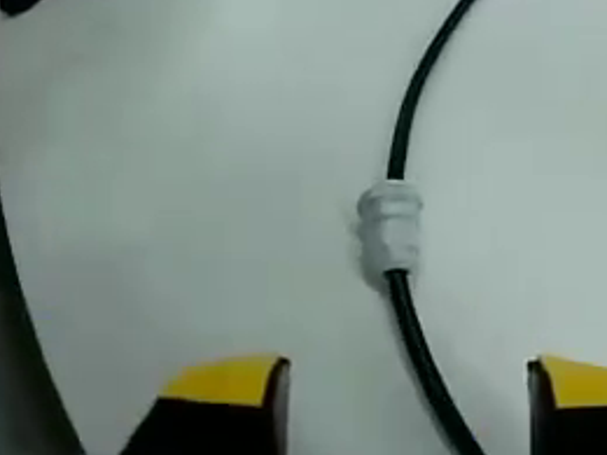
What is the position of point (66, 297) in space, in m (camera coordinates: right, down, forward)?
(-0.109, 0.035, 0.206)

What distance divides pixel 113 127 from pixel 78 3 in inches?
6.36

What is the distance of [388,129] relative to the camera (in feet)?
0.664

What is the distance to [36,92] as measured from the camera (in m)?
0.286

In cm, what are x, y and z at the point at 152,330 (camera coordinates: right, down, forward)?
(-6.1, 4.2, 18.8)

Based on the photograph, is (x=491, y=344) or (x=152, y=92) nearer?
(x=491, y=344)

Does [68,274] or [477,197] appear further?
[68,274]

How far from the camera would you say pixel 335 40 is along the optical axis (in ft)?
0.775

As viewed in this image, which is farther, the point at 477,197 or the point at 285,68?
the point at 285,68

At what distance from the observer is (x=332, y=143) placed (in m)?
0.206

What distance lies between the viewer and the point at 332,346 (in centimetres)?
16.7

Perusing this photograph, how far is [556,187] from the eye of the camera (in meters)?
0.170

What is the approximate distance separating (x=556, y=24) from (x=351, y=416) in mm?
204

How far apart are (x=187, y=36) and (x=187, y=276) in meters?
0.150

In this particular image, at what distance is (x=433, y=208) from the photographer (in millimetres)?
181

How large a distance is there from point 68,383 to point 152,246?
0.072 meters

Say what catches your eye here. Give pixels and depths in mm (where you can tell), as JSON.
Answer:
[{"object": "gland", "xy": [388, 229], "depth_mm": 165}, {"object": "cable", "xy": [416, 89]}]

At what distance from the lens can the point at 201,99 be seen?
9.42 inches
